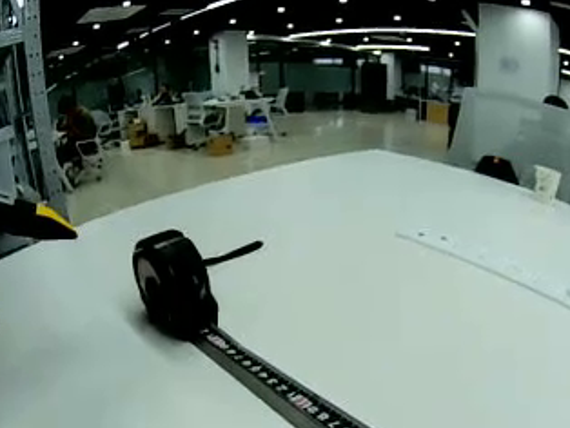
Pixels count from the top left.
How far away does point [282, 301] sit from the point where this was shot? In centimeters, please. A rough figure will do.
The camera is 38 centimeters from point [282, 301].

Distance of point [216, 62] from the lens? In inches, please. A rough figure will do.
The depth is 223 inches.

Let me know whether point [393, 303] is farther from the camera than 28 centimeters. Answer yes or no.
yes

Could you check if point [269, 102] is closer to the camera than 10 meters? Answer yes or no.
yes

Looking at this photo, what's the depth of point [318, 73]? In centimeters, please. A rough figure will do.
Its depth is about 583 centimeters.

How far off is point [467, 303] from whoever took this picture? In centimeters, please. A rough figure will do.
Roughly 37 centimeters from the viewpoint.

